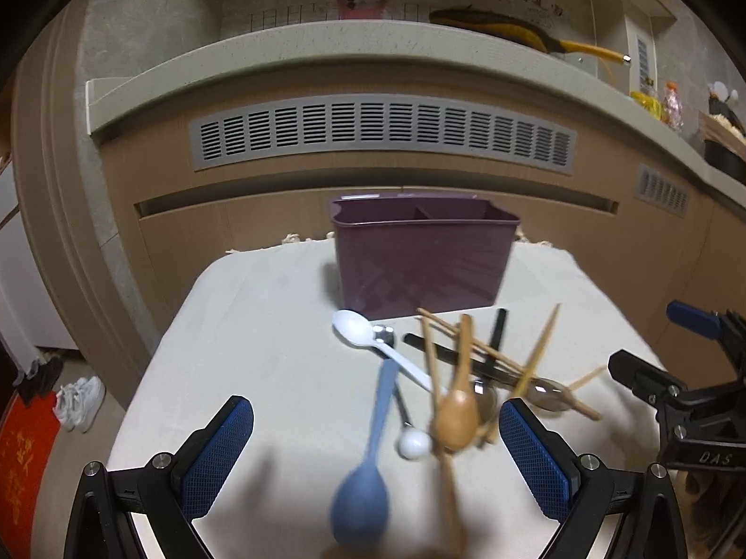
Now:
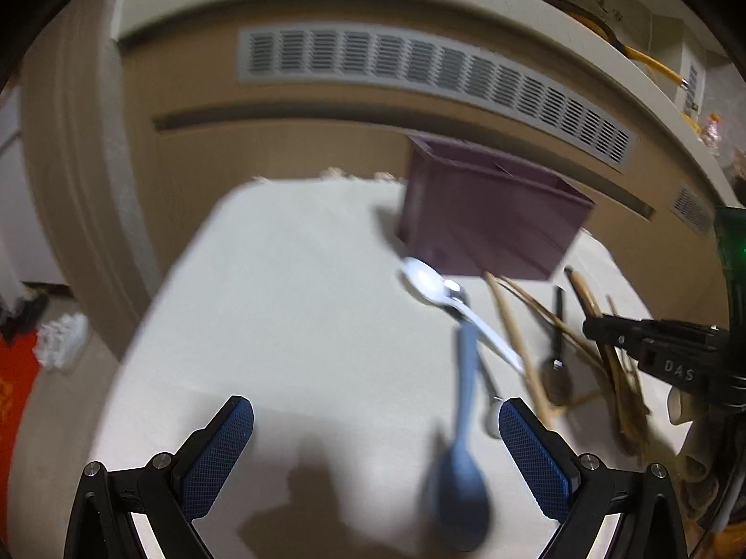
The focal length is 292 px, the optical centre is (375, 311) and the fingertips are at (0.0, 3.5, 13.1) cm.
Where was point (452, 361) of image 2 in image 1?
[370, 394]
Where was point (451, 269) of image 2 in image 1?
[383, 313]
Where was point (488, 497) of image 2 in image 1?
[390, 510]
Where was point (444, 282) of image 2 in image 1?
[372, 327]
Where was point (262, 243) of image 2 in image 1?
[228, 308]
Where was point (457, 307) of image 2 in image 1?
[380, 347]
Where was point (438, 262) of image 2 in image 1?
[371, 309]
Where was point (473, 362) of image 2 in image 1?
[389, 393]
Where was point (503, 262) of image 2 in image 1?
[441, 297]
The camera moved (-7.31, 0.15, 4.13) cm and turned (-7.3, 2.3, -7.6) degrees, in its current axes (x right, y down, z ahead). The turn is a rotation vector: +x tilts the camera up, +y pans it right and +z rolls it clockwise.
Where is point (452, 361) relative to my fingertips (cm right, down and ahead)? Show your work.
In image 1: (370, 394)
Lens distortion: small
Without the rotation = (370, 394) rotated by (7.3, -2.3, 7.6) degrees = (350, 353)
Shift in x = 350 - 452 = -102 px
Pixels from centre = 350 - 375 = -25 px
Depth = (focal length * move right - pixels from centre * move ahead) / shift = (292 * (-7.31) - (-25) * 4.13) / (-102) = (-2134.52 - (-103.25)) / (-102) = -2031.27 / (-102) = 19.9 cm
Right of the camera ~ 5.4 cm
Down from the camera ~ 3.5 cm
From the fingertips = (right, down, depth) - fingertips = (5.4, 3.5, 19.9) - (0.0, 3.5, 13.1) = (5.4, 0.0, 6.8) cm
Between the fingers? no
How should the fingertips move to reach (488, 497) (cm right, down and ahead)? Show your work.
In image 1: (390, 510)
Lens distortion: too large to triangulate
Depth by eye ~ 13.0 cm
Right of the camera ~ 6.4 cm
Down from the camera ~ 10.5 cm
From the fingertips = (right, down, depth) - fingertips = (6.4, 10.5, 13.0) - (0.0, 3.5, 13.1) = (6.4, 7.0, -0.1) cm
Between the fingers? no
